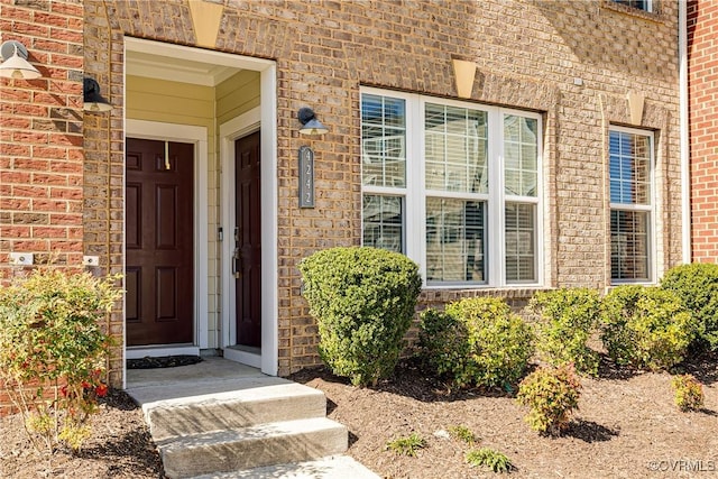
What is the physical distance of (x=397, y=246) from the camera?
6.95 m

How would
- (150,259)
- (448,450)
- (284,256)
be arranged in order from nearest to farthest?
(448,450) → (284,256) → (150,259)

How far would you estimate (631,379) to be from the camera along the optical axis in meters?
6.97

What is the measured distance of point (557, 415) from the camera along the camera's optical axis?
5.20m

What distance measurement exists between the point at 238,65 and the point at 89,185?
1.80 m

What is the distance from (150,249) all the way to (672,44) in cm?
731

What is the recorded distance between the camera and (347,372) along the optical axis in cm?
566

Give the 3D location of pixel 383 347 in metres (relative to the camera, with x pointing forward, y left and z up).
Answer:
(5.58, -0.20, -0.87)

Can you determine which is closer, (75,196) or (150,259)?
(75,196)

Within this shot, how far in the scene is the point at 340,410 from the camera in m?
5.34

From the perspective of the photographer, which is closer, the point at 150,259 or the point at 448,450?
the point at 448,450

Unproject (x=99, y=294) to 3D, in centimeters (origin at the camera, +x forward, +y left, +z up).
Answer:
(416, 157, -33)

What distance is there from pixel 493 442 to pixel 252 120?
3841mm

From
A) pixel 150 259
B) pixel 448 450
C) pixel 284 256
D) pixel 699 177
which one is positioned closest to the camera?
pixel 448 450

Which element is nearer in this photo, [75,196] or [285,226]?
[75,196]

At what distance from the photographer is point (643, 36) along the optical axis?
901 centimetres

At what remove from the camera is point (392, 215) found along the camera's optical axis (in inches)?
273

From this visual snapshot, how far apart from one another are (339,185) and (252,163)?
4.03 ft

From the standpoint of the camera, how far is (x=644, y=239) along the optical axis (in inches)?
359

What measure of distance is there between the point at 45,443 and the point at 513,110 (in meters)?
5.85

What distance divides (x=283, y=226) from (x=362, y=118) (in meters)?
1.44

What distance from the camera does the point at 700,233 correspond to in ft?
30.1

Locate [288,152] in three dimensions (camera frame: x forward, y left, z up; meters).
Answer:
(6.17, 0.63, 0.79)
